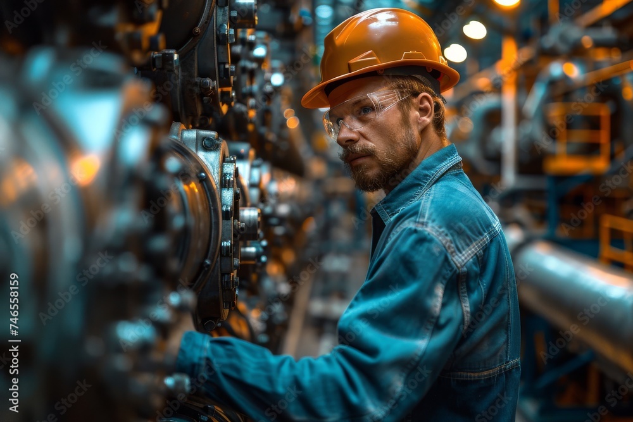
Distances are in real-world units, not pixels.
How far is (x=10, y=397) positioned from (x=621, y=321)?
290cm

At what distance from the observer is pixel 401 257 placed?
1005 millimetres

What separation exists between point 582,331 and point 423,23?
8.54 feet

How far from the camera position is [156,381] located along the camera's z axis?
74 centimetres

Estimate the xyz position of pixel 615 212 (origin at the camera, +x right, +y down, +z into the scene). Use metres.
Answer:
(3.17, 0.02, 5.92)

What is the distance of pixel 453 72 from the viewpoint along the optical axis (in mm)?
1521

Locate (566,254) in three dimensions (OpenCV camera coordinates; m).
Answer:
(1.89, 0.33, 4.21)

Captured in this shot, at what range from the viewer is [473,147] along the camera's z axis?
27.8 feet

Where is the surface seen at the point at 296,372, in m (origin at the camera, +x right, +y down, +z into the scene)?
(-0.03, 0.28, 0.97)

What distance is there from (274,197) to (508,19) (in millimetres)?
6281

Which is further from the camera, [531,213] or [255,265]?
[531,213]

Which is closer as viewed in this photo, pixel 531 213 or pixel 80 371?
pixel 80 371

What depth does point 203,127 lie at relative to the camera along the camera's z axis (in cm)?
175

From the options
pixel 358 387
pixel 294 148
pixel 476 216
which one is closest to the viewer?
pixel 358 387

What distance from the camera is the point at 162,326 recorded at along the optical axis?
76cm

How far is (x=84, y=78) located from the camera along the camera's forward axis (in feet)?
2.17

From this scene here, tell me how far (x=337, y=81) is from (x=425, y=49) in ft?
0.75

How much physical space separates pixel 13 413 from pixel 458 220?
80cm

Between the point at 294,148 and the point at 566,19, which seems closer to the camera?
the point at 294,148

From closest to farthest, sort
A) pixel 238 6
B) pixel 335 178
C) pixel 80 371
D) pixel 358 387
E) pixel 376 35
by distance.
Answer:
pixel 80 371 < pixel 358 387 < pixel 376 35 < pixel 238 6 < pixel 335 178

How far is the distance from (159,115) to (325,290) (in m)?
6.75

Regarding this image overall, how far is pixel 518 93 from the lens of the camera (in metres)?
7.28

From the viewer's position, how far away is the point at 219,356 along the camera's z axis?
975 millimetres
